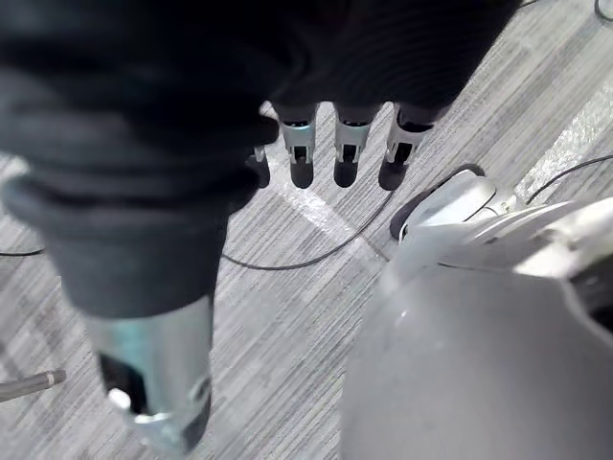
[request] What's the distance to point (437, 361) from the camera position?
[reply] Approximately 11.4 centimetres.
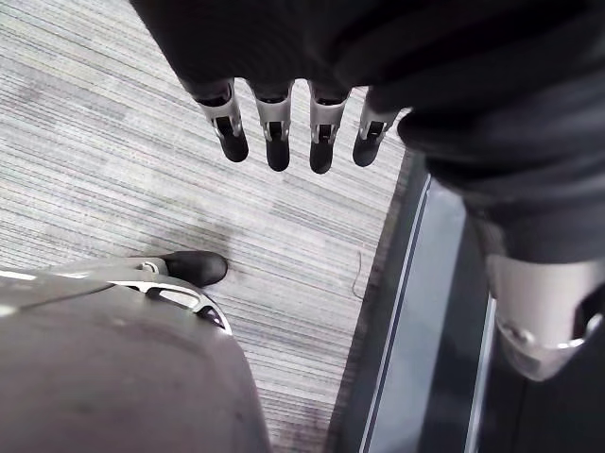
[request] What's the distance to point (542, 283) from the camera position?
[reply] Approximately 7.3 centimetres.
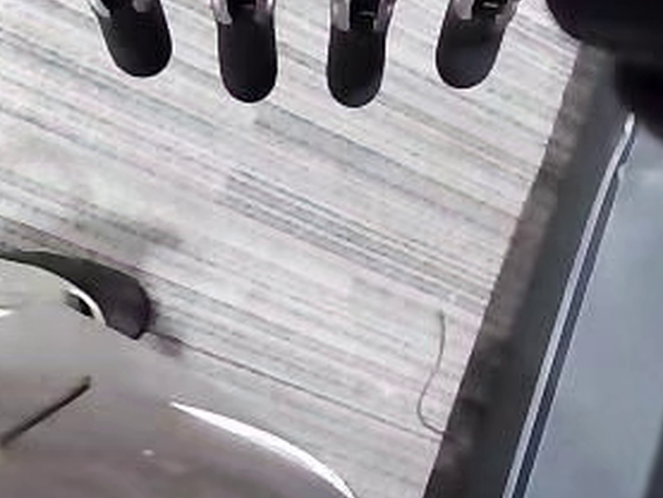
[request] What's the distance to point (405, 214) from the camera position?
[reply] Approximately 63.0 centimetres.
